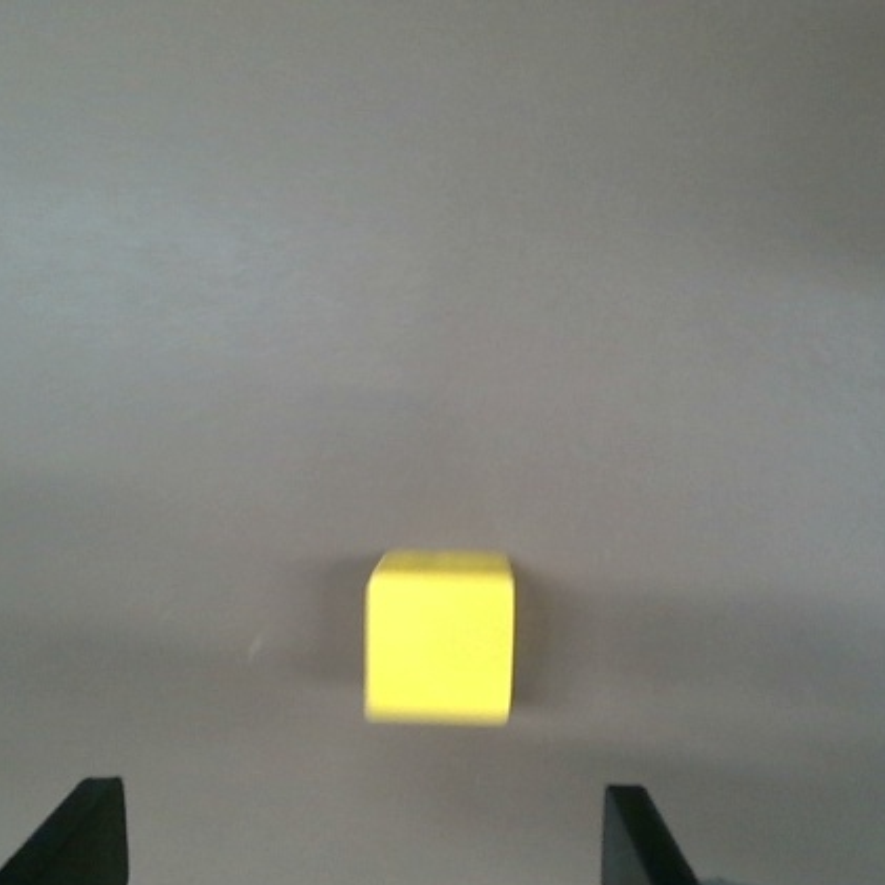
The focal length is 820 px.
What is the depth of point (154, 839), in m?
0.344
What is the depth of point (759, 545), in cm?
31.2
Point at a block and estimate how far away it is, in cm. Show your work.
Location: (436, 608)
Edge pixels: (366, 637), (511, 637)
Size in pixels = 511 - 366 = 145 px
Physical size ≈ 4.8 cm
Depth = focal length * physical size / size in pixels = 820 * 4.8 / 145 = 27.1 cm
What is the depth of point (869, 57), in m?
0.290
